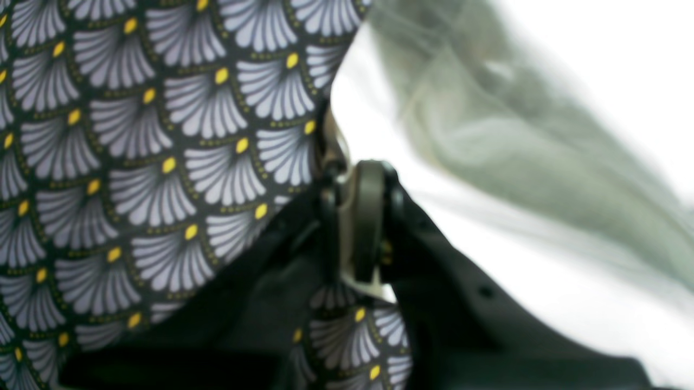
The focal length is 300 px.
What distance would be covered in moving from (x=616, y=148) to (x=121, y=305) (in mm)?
217

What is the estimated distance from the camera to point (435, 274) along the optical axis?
0.236 feet

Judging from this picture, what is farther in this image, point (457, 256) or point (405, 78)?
point (405, 78)

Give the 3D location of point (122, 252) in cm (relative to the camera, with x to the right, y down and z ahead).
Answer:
(-8.9, 2.1, 11.3)

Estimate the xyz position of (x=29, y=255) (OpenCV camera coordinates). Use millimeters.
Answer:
(-123, 22, 109)

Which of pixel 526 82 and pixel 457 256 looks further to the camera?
pixel 526 82

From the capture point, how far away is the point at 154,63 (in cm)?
11.2

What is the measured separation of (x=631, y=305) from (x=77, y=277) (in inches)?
9.22

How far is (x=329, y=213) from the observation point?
9.2 centimetres

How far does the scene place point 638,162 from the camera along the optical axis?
12.8 cm

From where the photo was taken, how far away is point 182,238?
0.116 metres

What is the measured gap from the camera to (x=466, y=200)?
12.7 centimetres

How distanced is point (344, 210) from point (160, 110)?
8.2 cm

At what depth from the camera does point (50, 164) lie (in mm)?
109

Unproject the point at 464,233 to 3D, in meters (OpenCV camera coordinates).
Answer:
(0.049, 0.015, 0.129)

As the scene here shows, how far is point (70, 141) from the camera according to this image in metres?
0.109

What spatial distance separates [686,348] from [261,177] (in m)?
0.208

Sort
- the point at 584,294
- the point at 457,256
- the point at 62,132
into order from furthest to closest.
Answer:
the point at 584,294
the point at 62,132
the point at 457,256

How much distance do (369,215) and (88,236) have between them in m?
0.108

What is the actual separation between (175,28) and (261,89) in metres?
0.038

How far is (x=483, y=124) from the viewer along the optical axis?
12.5 cm

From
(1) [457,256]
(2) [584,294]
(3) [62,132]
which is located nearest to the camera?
(1) [457,256]
